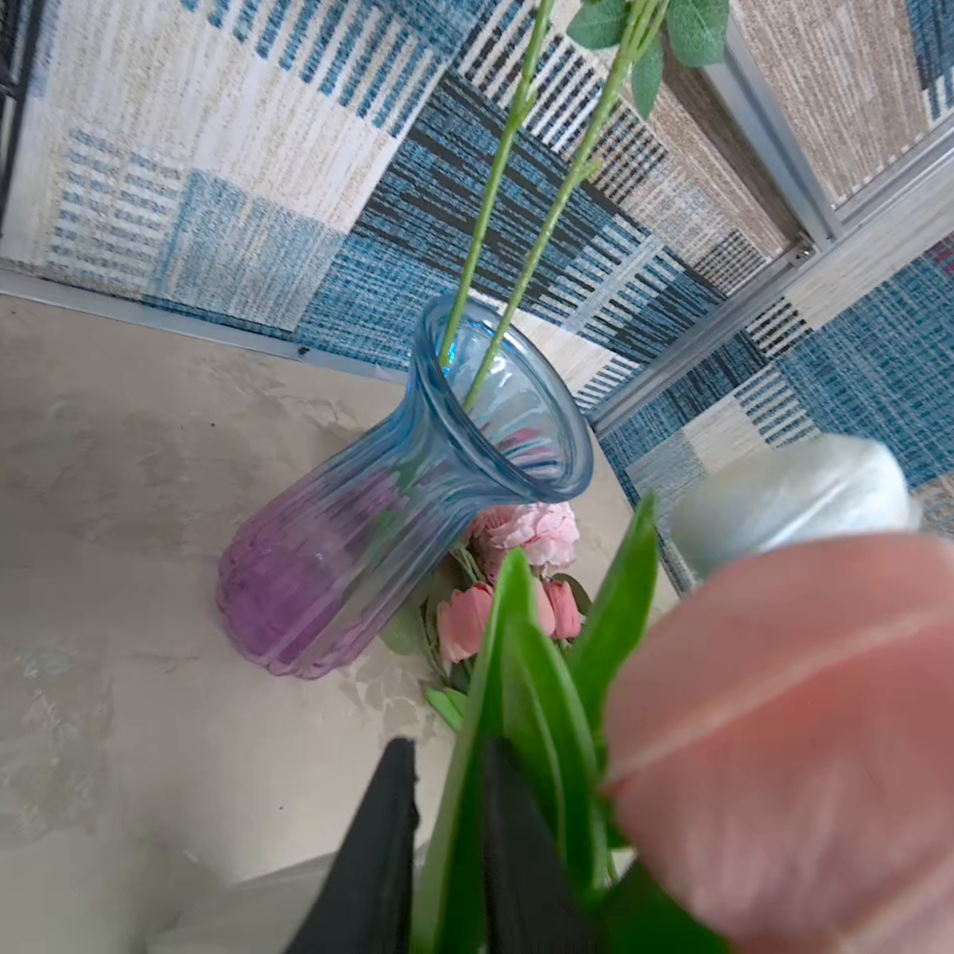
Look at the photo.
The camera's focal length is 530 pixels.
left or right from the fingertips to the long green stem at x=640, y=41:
right
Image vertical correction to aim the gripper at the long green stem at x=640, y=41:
up
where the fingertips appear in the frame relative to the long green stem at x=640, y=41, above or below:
below
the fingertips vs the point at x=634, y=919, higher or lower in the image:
higher
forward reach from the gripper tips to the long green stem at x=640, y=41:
223 mm
